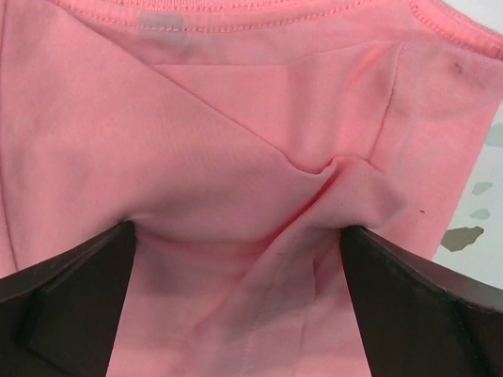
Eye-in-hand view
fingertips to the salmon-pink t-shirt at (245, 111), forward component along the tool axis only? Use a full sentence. Moving straight along its axis, the tool tip reaches the level of the salmon-pink t-shirt at (245, 111) after 29 mm.
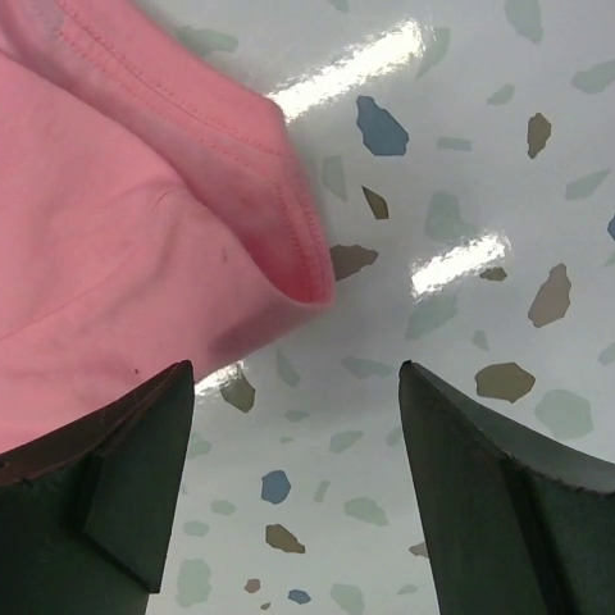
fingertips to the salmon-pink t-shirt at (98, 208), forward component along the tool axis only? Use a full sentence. Moving straight along its axis, the tool tip reaches the level of the salmon-pink t-shirt at (98, 208) after 48 mm.
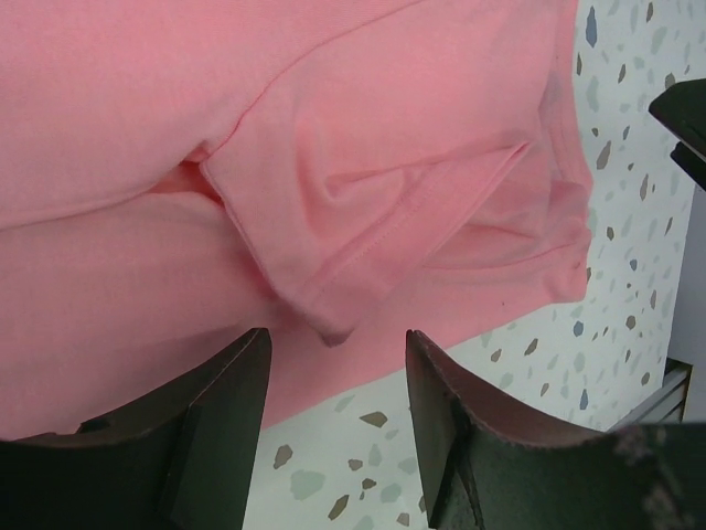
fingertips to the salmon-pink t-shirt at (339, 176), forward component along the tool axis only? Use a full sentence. Moving straight along its axis, the tool tip reaches the level of the salmon-pink t-shirt at (339, 176) after 63 mm.
